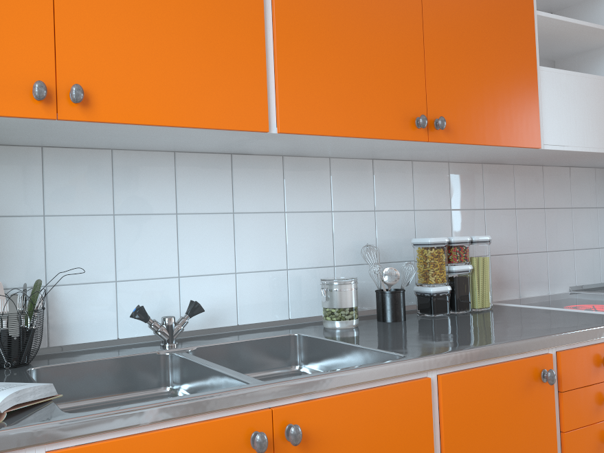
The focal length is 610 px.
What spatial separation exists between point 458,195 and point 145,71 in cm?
144

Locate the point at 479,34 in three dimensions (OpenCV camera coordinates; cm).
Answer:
(57, -61, 198)

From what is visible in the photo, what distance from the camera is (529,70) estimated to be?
2105mm

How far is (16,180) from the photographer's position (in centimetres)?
154

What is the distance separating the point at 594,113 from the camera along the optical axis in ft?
7.59

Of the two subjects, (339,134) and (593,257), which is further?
(593,257)

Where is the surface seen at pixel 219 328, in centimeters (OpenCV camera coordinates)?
(-25, 31, 184)

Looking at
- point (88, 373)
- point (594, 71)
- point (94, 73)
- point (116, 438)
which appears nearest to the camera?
point (116, 438)

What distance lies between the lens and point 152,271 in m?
1.73

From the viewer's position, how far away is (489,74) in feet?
6.55

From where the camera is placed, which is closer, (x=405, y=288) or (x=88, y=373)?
(x=88, y=373)

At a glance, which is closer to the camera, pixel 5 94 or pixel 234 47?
pixel 5 94

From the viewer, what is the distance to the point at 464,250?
2.12 meters

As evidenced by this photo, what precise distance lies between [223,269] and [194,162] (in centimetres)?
34

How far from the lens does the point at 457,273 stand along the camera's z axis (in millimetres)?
2093

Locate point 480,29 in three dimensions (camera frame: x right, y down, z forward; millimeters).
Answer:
(570, -631, 1984)

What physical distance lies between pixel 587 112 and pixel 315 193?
107 centimetres

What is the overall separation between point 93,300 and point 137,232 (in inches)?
8.8

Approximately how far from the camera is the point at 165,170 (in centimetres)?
177

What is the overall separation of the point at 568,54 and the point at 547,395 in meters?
1.67

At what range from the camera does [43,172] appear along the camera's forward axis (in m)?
1.58

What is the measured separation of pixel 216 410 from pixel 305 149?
0.98m

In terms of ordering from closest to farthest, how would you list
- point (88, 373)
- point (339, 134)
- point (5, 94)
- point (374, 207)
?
point (5, 94)
point (88, 373)
point (339, 134)
point (374, 207)
